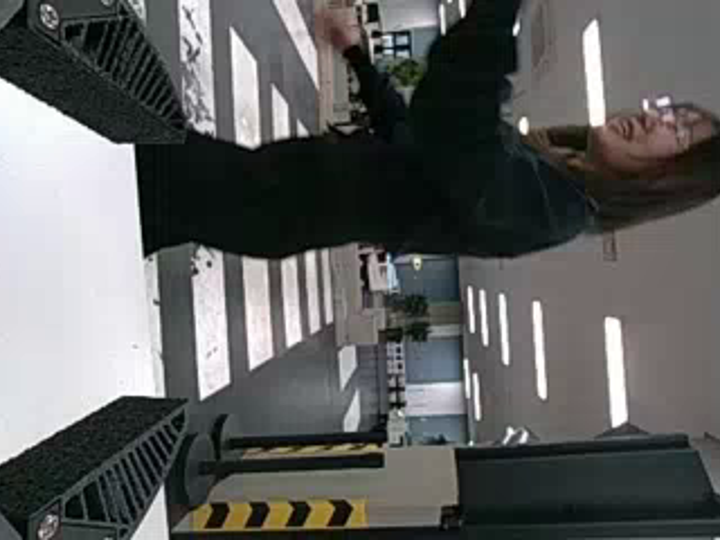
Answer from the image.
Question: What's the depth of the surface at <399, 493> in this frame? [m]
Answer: 2.282m

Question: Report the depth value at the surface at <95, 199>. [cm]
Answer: 52.2cm

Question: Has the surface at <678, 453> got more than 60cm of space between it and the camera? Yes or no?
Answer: yes

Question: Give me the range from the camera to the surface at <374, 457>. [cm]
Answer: 216.7cm

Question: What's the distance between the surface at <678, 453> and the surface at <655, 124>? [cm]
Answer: 108.1cm

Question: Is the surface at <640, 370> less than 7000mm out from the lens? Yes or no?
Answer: yes

